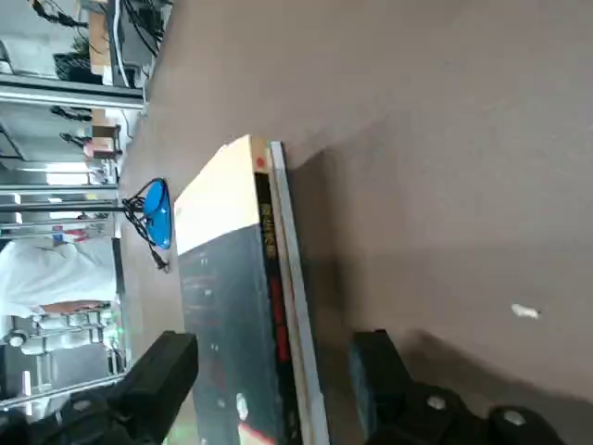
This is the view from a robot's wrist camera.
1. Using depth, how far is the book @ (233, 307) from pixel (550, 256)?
16.1 centimeters
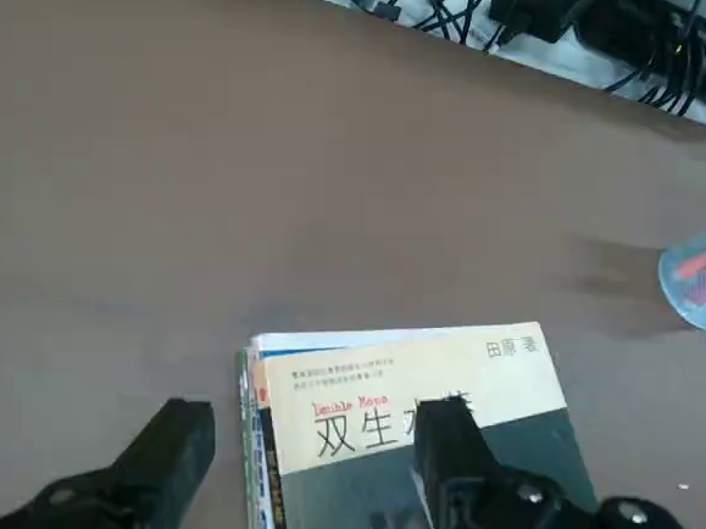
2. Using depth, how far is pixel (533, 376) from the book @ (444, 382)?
6.2 centimeters
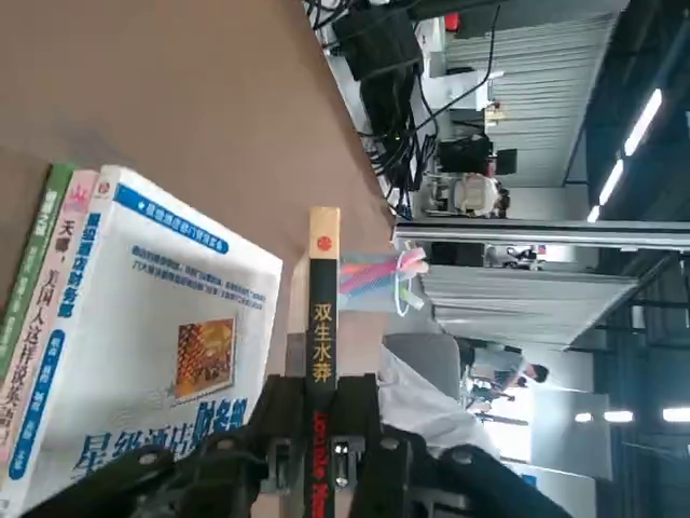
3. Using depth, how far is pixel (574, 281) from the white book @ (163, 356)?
541.9 centimeters
